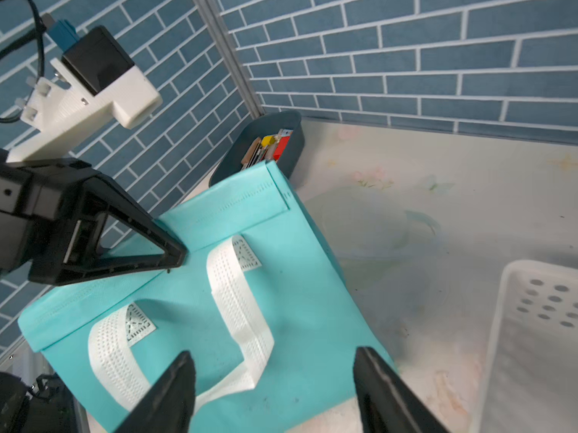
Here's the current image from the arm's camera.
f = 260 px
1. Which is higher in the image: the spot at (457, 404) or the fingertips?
The fingertips.
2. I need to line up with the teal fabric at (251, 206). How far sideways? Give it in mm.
14 millimeters to the left.
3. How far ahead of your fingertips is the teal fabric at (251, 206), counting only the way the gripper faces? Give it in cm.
10.9 centimeters.
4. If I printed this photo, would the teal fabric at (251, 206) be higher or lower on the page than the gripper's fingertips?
Higher.
